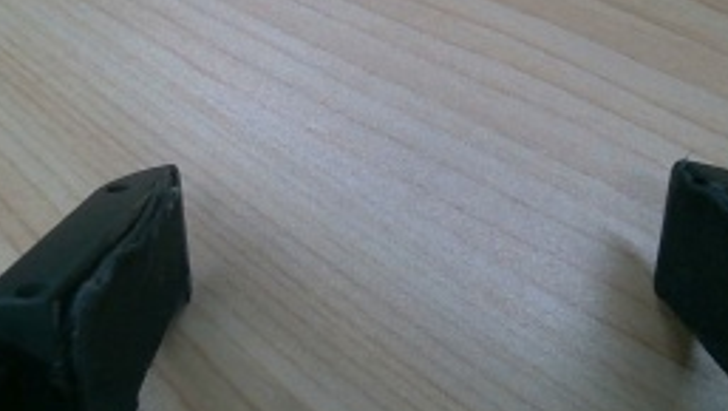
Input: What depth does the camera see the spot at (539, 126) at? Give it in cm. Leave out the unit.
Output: 12.4
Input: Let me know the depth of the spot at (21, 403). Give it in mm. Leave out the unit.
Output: 62
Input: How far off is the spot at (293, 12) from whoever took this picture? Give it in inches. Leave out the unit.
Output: 5.4
